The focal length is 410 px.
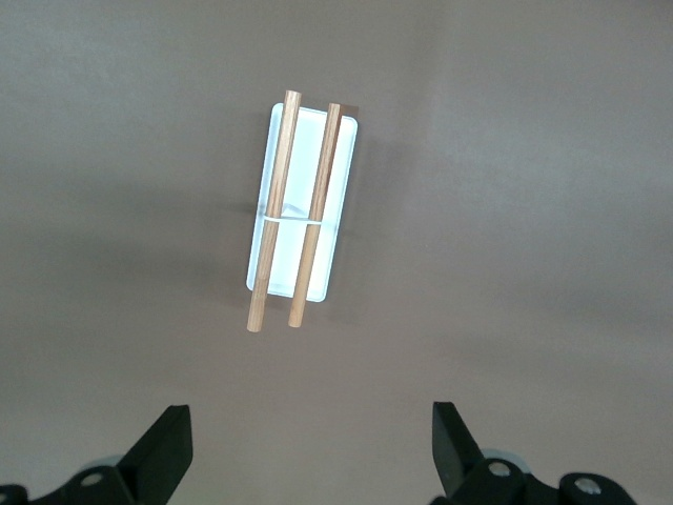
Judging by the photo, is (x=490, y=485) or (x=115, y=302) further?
(x=115, y=302)

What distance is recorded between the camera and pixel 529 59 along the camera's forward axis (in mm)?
496

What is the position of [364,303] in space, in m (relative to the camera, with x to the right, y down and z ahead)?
(0.033, 0.063, 0.554)

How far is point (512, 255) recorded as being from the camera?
54.7 cm

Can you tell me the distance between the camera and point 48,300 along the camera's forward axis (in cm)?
53.7

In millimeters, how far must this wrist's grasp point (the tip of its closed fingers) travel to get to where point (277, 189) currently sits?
255

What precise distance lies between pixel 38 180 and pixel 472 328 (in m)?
0.598

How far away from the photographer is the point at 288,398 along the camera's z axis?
0.580m

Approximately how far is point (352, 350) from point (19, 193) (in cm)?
47.4

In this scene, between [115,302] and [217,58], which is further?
[115,302]

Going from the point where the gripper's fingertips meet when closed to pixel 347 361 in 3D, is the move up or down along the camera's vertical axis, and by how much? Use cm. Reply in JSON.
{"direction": "down", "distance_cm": 8.4}

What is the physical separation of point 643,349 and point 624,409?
0.097 meters

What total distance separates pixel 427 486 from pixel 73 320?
0.566m

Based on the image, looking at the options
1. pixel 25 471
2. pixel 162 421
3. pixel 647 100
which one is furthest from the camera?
pixel 25 471

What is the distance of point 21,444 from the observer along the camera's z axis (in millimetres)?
579

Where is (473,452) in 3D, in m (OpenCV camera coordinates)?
(0.038, 0.056, 0.115)

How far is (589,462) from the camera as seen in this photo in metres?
0.621

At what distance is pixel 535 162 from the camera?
523mm

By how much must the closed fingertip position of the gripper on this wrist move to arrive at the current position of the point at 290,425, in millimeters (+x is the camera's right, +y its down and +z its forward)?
(-61, 182, 425)

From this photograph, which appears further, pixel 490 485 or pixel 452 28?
pixel 452 28

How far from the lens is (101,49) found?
47.7 cm

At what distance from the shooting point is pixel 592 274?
55.7 cm

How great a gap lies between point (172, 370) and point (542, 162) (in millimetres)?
569

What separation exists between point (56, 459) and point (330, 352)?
430 millimetres

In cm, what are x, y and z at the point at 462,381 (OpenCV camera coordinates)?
(17.6, 17.9, 58.4)

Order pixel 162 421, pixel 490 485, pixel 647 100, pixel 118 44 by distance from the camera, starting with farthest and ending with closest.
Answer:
pixel 647 100 → pixel 118 44 → pixel 162 421 → pixel 490 485

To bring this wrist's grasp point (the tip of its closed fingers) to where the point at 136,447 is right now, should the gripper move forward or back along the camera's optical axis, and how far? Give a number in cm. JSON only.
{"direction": "back", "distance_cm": 4.6}
